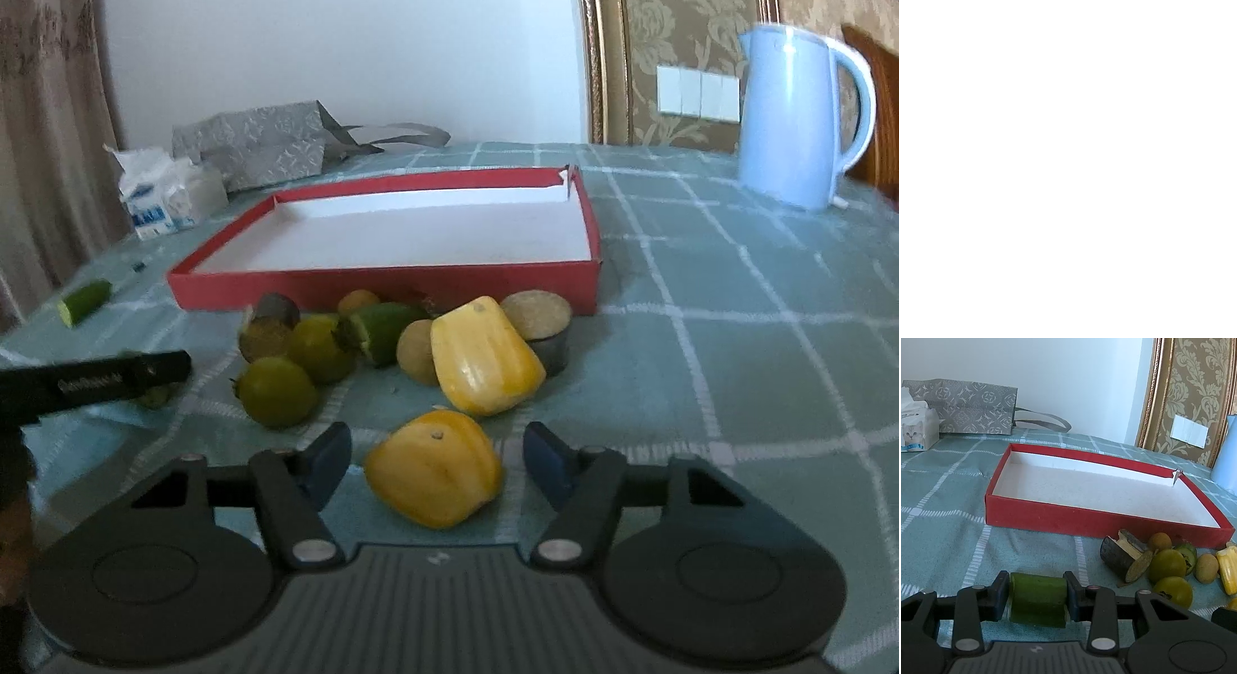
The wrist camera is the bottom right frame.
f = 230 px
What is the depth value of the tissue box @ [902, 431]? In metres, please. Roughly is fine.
0.34 metres
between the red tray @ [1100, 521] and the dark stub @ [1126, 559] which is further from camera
the red tray
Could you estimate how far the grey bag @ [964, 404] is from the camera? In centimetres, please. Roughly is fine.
47 centimetres
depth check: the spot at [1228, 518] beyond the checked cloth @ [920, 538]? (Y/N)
Y
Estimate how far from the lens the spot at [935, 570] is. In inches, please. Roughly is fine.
6 inches
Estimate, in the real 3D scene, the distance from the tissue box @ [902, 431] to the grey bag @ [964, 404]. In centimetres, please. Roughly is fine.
17 centimetres
